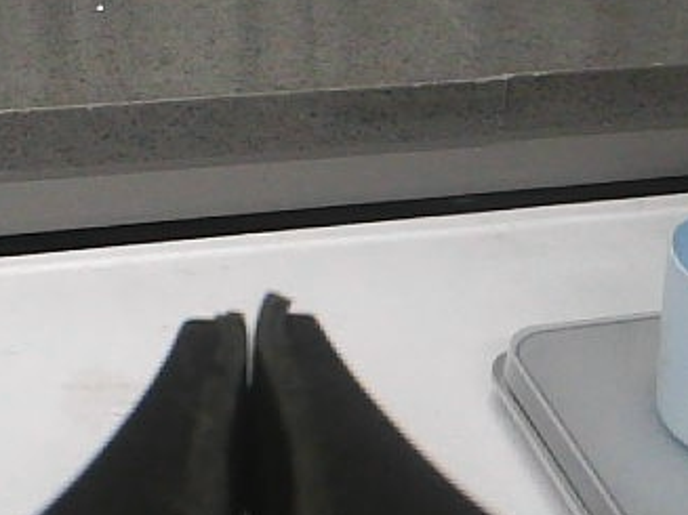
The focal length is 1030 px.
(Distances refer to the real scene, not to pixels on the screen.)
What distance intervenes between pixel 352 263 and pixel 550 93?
0.513 feet

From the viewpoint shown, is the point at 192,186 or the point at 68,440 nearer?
the point at 68,440

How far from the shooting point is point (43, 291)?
56.7 centimetres

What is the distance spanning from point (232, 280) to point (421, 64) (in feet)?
0.566

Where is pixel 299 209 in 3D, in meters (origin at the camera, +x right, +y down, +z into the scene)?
(-0.027, -0.030, 0.637)

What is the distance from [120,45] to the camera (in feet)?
2.045

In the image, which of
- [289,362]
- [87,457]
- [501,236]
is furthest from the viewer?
[501,236]

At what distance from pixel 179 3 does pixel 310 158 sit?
168 millimetres

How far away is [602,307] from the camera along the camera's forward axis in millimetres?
586

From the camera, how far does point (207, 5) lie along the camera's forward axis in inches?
27.19

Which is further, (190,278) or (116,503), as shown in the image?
(190,278)

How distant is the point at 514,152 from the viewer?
65.7 centimetres

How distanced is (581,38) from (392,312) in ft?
0.755

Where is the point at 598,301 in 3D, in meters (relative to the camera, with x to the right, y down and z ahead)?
(0.139, 0.023, 0.591)

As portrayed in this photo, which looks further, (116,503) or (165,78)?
(165,78)

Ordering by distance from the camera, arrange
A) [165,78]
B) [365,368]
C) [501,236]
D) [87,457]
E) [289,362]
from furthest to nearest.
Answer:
1. [501,236]
2. [165,78]
3. [365,368]
4. [87,457]
5. [289,362]

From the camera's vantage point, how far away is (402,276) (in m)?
0.599

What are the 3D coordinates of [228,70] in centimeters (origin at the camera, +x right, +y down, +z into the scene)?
(-6.8, -11.0, 59.9)

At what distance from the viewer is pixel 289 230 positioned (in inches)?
25.29

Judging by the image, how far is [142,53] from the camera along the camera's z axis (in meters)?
0.615

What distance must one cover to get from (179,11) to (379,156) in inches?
6.86

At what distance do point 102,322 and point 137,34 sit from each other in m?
0.200

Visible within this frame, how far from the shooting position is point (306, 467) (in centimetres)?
8.7
